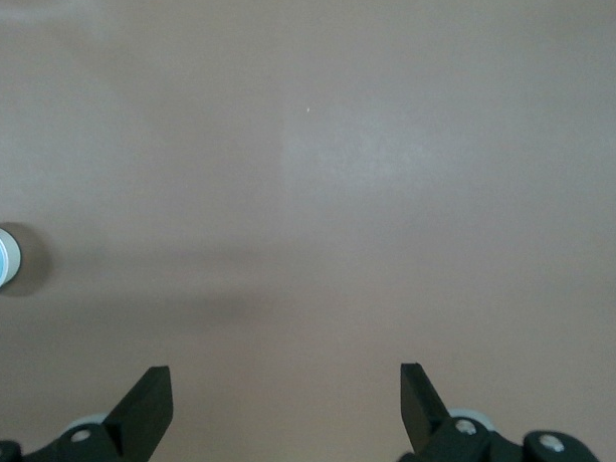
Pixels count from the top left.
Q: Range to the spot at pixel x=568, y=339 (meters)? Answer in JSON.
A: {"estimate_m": 0.663}
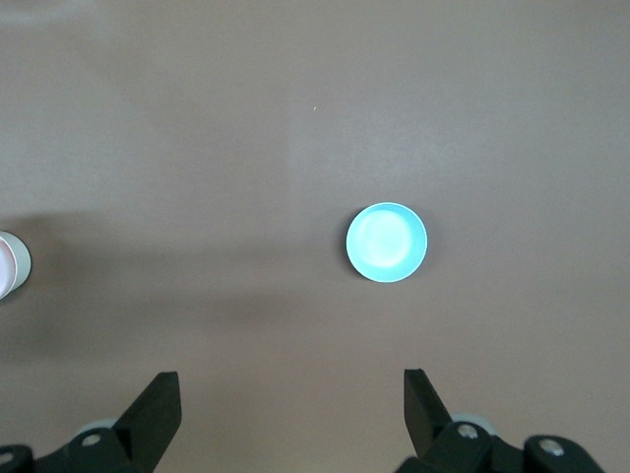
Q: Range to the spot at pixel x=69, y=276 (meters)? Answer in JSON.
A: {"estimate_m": 0.631}
